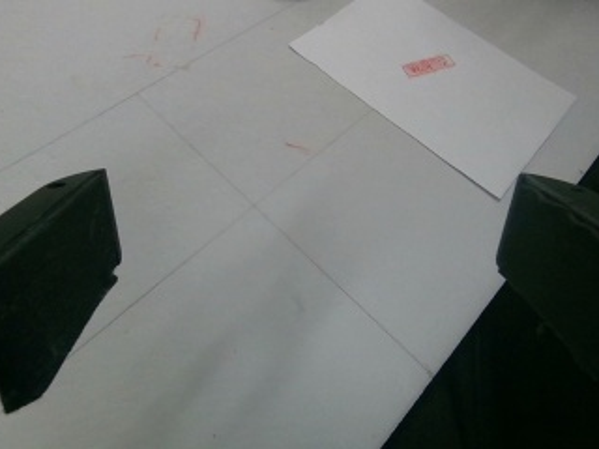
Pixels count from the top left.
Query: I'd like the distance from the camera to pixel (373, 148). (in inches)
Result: Approximately 8.6 in
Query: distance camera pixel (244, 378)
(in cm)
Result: Approximately 15.8 cm
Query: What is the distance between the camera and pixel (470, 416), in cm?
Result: Approximately 17.4 cm
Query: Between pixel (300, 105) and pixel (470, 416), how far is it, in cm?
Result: Approximately 17.1 cm
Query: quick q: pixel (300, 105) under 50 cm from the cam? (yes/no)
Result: Yes
